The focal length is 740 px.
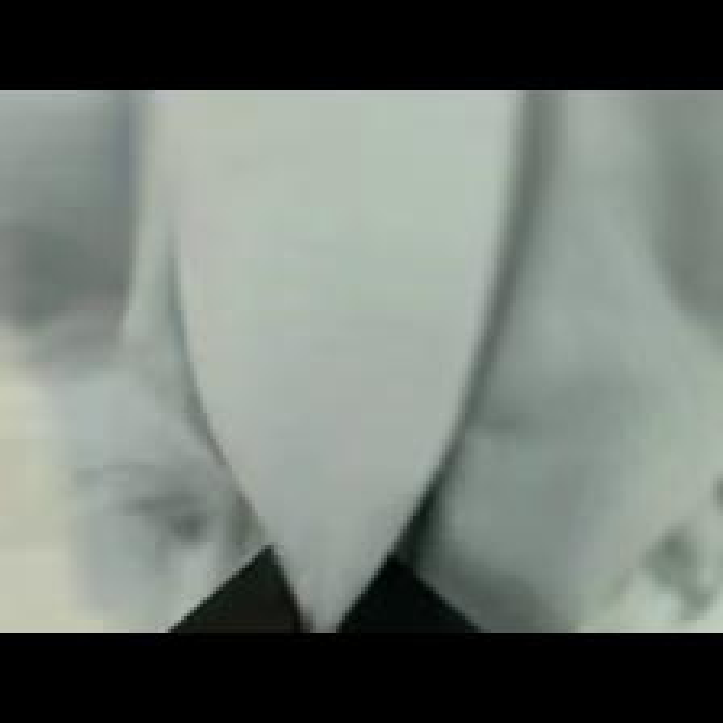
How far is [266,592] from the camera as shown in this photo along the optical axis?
0.148 metres

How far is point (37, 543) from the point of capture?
10.60 inches

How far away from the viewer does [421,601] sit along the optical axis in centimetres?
14.5

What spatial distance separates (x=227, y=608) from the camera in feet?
0.459

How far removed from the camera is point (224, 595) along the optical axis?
5.77 inches

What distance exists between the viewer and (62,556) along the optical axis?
0.873 feet
